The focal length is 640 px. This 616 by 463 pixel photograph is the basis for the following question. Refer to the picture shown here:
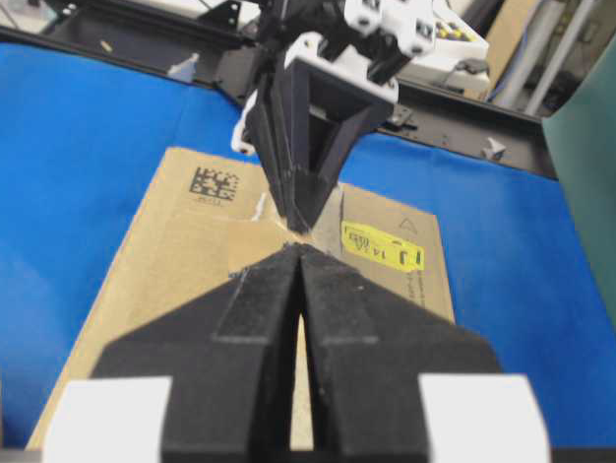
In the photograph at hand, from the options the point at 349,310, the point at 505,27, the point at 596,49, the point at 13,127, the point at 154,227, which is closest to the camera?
the point at 349,310

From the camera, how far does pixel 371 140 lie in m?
0.77

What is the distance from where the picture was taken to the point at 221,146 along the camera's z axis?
0.68 metres

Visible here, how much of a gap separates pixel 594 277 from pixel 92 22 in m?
0.69

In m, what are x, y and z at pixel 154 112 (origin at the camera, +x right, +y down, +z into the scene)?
(-0.167, -0.129, 0.694)

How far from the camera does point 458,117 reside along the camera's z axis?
0.90m

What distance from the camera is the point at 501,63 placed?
2.82 m

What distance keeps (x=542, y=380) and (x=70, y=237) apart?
0.41 metres

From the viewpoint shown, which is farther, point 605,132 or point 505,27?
point 505,27

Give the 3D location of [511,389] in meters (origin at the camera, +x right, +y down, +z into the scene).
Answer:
(0.022, 0.017, 0.069)

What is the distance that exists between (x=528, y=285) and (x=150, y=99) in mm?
449

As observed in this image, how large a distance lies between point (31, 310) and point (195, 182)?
0.15m

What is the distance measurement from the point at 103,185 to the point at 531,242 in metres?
0.44

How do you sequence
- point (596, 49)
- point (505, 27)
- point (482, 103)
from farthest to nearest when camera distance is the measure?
point (596, 49) > point (505, 27) > point (482, 103)

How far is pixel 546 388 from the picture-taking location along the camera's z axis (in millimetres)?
527

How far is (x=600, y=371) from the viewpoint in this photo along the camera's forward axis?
0.56 m

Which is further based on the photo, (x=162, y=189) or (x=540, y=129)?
(x=540, y=129)

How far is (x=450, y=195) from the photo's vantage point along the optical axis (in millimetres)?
724

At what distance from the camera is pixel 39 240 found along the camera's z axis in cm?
50.5

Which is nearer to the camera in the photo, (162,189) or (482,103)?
(162,189)

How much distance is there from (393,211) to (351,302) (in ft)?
1.24

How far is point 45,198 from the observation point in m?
0.55

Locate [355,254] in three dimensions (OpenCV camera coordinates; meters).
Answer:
(0.031, 0.015, 0.420)
